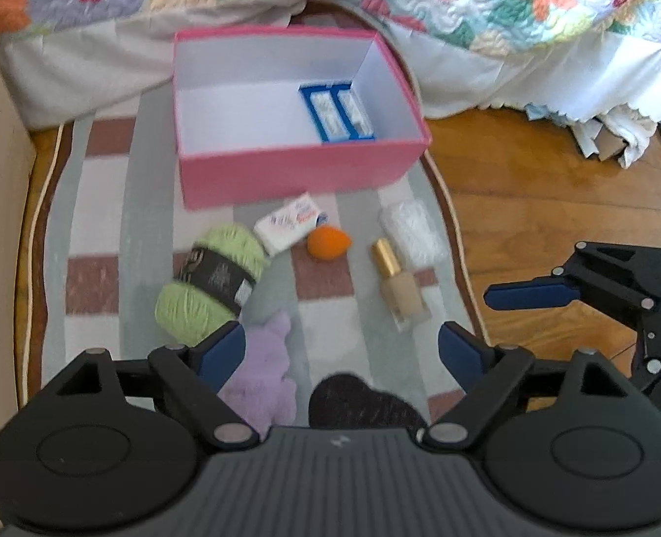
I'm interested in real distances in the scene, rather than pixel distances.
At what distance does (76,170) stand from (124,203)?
0.305 feet

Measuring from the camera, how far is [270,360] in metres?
0.339

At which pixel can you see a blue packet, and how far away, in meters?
[336,111], 0.485 meters

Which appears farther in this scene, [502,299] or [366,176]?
[366,176]

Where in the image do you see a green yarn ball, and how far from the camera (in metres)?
[209, 276], 0.305 metres

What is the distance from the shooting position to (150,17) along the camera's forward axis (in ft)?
1.152

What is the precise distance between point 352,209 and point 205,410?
0.410 meters

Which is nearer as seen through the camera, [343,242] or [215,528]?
[215,528]

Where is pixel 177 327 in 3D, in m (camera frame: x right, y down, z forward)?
(-0.130, 0.051, 0.291)

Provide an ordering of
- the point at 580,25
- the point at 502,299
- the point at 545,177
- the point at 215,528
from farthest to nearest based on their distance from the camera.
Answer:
the point at 545,177 → the point at 580,25 → the point at 502,299 → the point at 215,528

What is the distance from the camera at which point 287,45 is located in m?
0.423

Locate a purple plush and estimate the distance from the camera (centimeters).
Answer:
(263, 380), 32.9 centimeters

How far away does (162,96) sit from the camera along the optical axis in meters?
0.439

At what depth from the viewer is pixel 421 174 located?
52.1cm

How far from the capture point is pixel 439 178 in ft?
1.739

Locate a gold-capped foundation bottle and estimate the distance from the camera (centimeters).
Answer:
[400, 289], 40.8 centimeters

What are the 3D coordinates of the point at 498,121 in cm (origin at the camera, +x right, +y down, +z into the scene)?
(34.5, -29.6, 65.1)

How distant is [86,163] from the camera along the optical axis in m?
0.374

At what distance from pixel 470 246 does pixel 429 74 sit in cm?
27.1

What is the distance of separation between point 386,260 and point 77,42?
48.2 cm

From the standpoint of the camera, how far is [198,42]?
371 mm

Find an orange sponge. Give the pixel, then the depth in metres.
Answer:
(327,243), 0.400 metres

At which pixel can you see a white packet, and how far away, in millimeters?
[290,224], 406 millimeters
